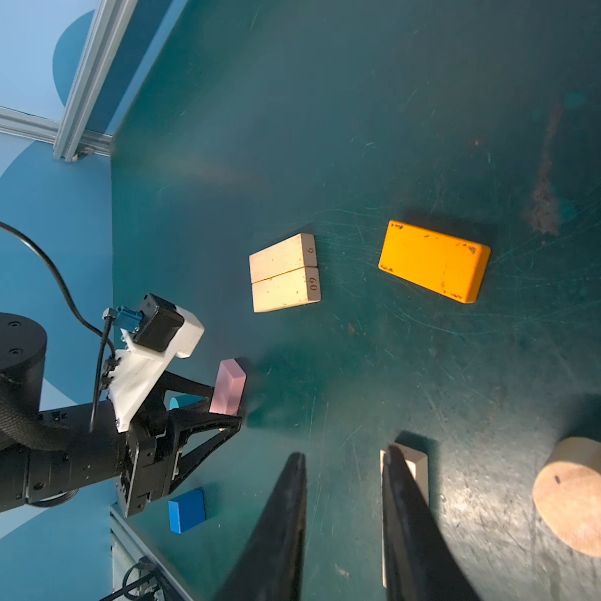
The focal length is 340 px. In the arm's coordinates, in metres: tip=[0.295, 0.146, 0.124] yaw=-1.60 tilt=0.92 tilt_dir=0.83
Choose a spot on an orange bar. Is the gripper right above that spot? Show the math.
Orange bar: pixel (440, 261)
Where the gripper would land: (485, 391)
Offset right in the picture ≈ -0.015 m
Offset up in the picture ≈ 0.064 m
Picture right, in the arm's axes = (cos(yaw), sin(yaw)) = (cos(-1.60), sin(-1.60)) = (-0.029, -1.000)
Picture up, in the arm's axes = (-sin(yaw), cos(yaw)) = (1.000, -0.029)
Move = offset right * picture right + offset up * picture up = -0.015 * (-0.029, -1.000) + 0.064 * (1.000, -0.029) = (0.064, 0.013) m
Goal = tip + move = (0.295, 0.146) + (0.064, 0.013) = (0.359, 0.159) m
Distance to move = sqrt(0.064^2 + 0.013^2) = 0.065 m
Lined up (within 0.02 m)? 0.065 >= 0.02, so no
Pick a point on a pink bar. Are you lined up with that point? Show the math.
Pink bar: pixel (230, 382)
Where the gripper would land: (485, 391)
Offset right in the picture ≈ -0.242 m
Offset up in the picture ≈ -0.029 m, after correcting for the viewing angle (in raw pixels, the point is above the landing spot)
Picture right, in the arm's axes = (cos(yaw), sin(yaw)) = (cos(-1.60), sin(-1.60)) = (-0.029, -1.000)
Picture up, in the arm's axes = (-sin(yaw), cos(yaw)) = (1.000, -0.029)
Move = offset right * picture right + offset up * picture up = -0.242 * (-0.029, -1.000) + (-0.029) * (1.000, -0.029) = (-0.022, 0.243) m
Goal = tip + move = (0.295, 0.146) + (-0.022, 0.243) = (0.273, 0.389) m
Distance to move = sqrt((-0.022)^2 + 0.243^2) = 0.244 m
Lined up (within 0.02 m)? 0.244 >= 0.02, so no
